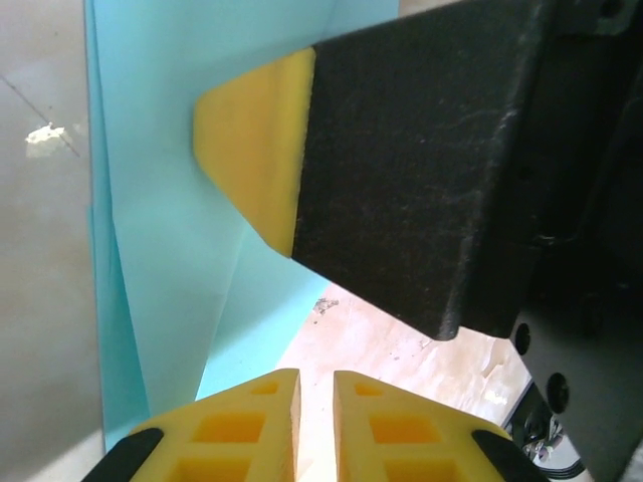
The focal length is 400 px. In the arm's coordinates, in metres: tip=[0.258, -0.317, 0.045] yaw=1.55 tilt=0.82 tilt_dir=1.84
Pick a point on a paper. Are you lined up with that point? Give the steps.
Paper: pixel (161, 201)
Where the gripper would land, going straight down: (242, 344)
Gap right in the image ≈ -0.020 m
Gap up in the image ≈ 0.044 m
Image right, in the arm's axes = (cos(yaw), sin(yaw)) = (cos(1.55), sin(1.55)) = (0.021, 1.000)
Image up, in the arm's axes = (-sin(yaw), cos(yaw)) = (-1.000, 0.021)
Move = gap right × image right + gap up × image up = -0.020 × (0.021, 1.000) + 0.044 × (-1.000, 0.021) = (-0.044, -0.019) m
New position = tip + move = (0.258, -0.317) + (-0.044, -0.019) = (0.214, -0.336) m
Distance to move = √((-0.044)² + (-0.019)²) = 0.048 m
Lined up (within 0.02 m)? 0.048 ≥ 0.02, so no
